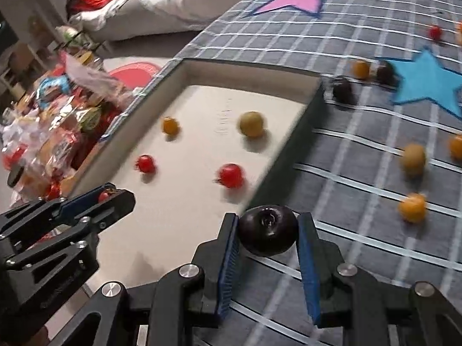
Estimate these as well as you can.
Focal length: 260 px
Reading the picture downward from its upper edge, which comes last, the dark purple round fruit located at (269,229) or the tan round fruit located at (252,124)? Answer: the dark purple round fruit
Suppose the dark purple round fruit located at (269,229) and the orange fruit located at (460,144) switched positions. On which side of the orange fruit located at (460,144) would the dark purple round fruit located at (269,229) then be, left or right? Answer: right
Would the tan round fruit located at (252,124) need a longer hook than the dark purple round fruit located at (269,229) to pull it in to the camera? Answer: yes
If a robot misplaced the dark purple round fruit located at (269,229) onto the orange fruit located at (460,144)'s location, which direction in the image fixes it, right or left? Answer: left
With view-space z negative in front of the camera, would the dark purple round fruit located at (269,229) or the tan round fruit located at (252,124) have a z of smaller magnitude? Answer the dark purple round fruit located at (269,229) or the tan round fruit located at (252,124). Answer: the dark purple round fruit
